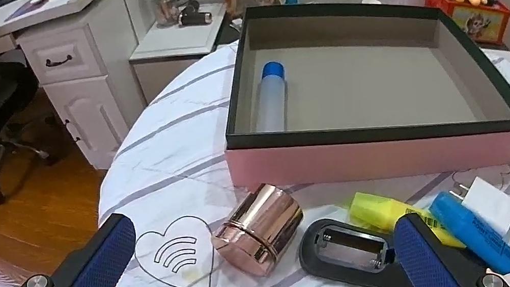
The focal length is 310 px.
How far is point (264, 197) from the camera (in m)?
0.206
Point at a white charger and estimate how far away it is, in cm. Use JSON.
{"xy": [490, 205], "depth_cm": 19.8}
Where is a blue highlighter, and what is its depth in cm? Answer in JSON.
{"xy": [473, 233], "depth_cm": 18.3}
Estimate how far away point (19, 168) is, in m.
1.234
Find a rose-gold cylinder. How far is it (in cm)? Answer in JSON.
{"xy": [262, 236], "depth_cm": 18.9}
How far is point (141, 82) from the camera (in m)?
1.062
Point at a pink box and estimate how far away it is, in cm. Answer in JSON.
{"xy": [370, 157], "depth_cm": 23.6}
